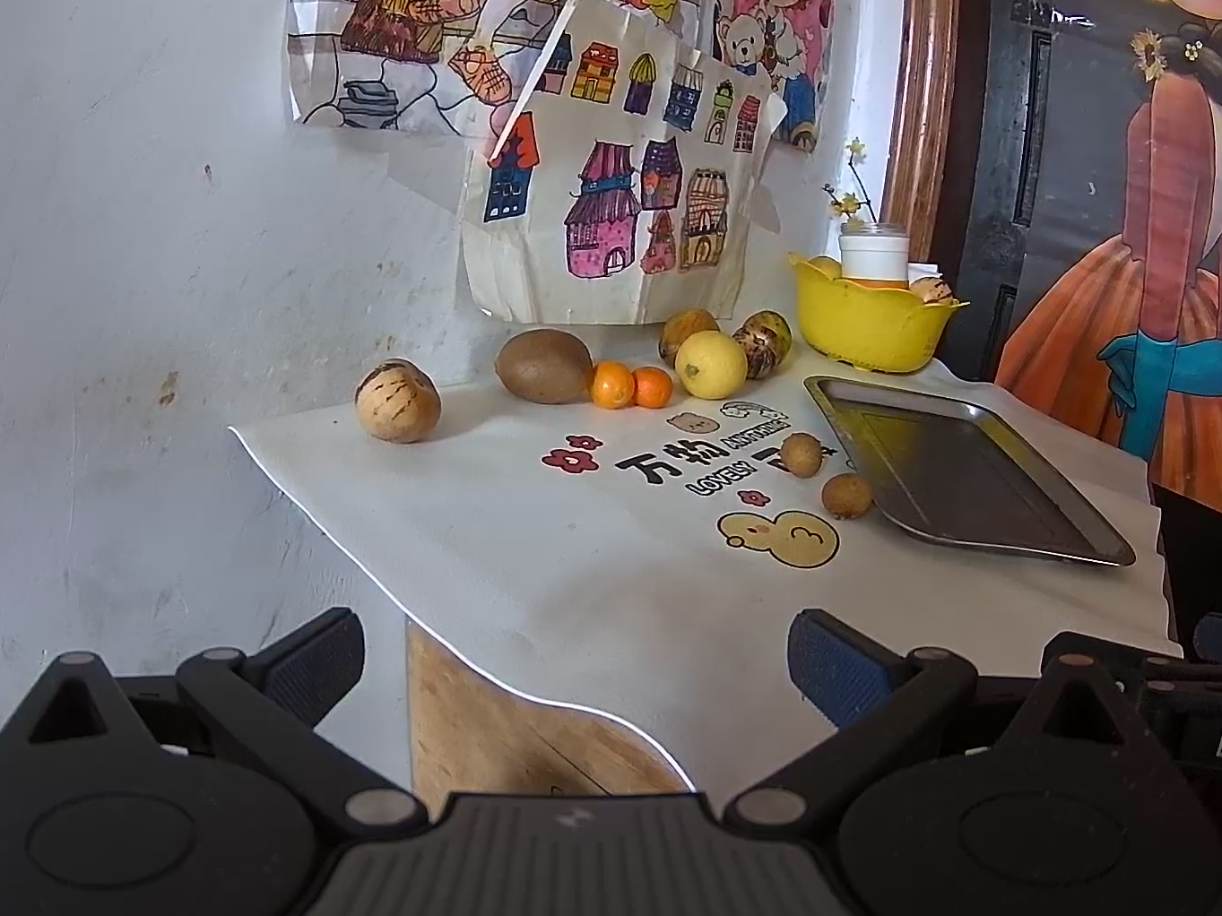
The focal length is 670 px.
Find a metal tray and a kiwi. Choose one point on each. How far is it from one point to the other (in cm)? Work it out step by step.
Metal tray: at (950, 472), depth: about 44.7 cm
Kiwi: at (547, 367), depth: about 44.3 cm
Gap in the image plane: about 31.1 cm
Depth gap = 44.7 - 44.3 = 0.4 cm
Distance = sqrt(gap in the image plane^2 + depth gap^2) = sqrt(31.1^2 + 0.4^2) = 31.1 cm
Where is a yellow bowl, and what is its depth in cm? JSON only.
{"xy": [885, 331], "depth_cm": 64.3}
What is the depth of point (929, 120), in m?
0.68
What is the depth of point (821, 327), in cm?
69.0
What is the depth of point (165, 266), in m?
0.30
